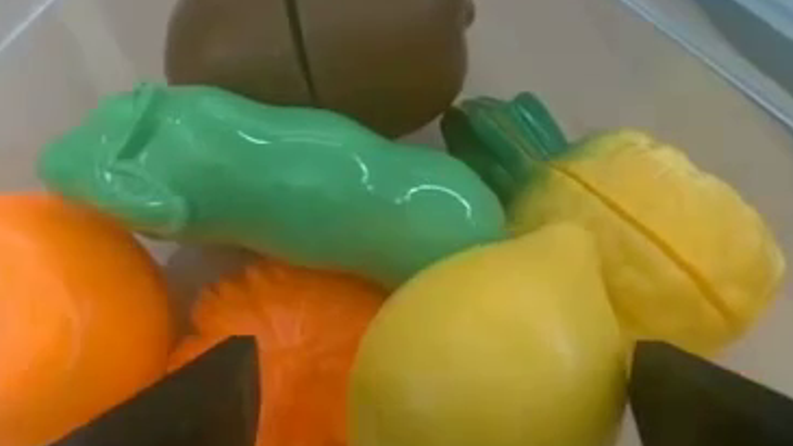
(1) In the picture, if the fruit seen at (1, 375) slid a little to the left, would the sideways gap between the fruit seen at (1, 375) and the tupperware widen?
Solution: yes
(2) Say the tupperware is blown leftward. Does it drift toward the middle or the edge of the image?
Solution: the middle
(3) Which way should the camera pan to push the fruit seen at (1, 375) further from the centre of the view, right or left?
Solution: right
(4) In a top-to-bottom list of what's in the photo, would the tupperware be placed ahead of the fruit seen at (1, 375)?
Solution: yes
